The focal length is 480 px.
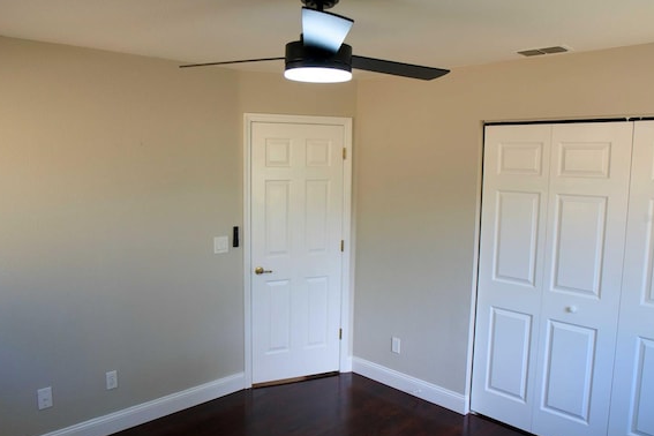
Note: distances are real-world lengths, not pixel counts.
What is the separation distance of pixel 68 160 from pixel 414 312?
256 centimetres

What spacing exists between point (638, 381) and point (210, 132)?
120 inches

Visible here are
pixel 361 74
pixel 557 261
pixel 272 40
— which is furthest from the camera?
pixel 361 74

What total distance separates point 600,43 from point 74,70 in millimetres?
2898

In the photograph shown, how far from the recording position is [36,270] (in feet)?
8.84

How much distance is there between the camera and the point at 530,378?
319 centimetres

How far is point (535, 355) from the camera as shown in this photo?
10.4ft

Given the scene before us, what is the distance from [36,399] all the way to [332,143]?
8.55 ft

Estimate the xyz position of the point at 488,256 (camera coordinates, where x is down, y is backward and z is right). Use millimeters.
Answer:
(262, -3307, 1095)

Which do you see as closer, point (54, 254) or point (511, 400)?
point (54, 254)

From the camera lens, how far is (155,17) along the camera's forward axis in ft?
7.06

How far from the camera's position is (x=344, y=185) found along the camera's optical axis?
3893 millimetres

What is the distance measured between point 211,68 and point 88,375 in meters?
2.15

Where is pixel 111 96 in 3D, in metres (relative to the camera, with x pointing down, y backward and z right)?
(-0.74, -2.89, -1.31)

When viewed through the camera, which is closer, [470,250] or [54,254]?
[54,254]

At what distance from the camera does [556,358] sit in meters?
3.07

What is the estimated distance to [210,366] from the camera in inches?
140

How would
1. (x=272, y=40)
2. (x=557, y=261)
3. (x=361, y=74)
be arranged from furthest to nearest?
(x=361, y=74)
(x=557, y=261)
(x=272, y=40)

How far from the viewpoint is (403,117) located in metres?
3.62

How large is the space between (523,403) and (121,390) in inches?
104

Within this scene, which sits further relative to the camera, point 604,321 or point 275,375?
point 275,375

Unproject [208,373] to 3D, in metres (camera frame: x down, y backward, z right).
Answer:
(1.14, -3.54, -0.88)

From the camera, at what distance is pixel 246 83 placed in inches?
137
